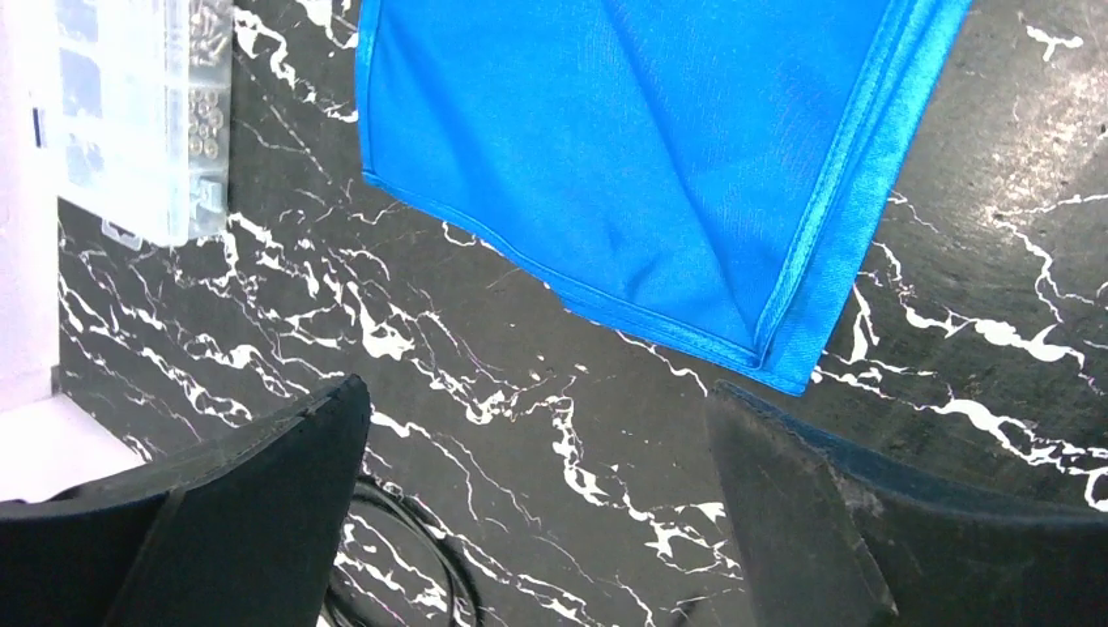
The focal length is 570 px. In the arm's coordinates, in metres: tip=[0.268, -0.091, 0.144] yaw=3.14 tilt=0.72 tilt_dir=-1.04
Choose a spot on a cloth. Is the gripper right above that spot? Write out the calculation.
Cloth: at (656, 140)
Where the gripper would land: (650, 290)
Gap right in the picture ≈ -0.001 m
Gap up in the picture ≈ 0.066 m
Picture right, in the arm's axes = (cos(yaw), sin(yaw)) = (cos(3.14), sin(3.14)) = (-1.000, 0.002)
Picture up, in the arm's axes = (-sin(yaw), cos(yaw)) = (-0.002, -1.000)
Move = gap right × picture right + gap up × picture up = -0.001 × (-1.000, 0.002) + 0.066 × (-0.002, -1.000) = (0.001, -0.066) m
Goal = tip + move = (0.268, -0.091) + (0.001, -0.066) = (0.269, -0.157) m
Distance to move = √(0.001² + (-0.066)²) = 0.066 m
Lined up (within 0.02 m)? 0.066 ≥ 0.02, so no
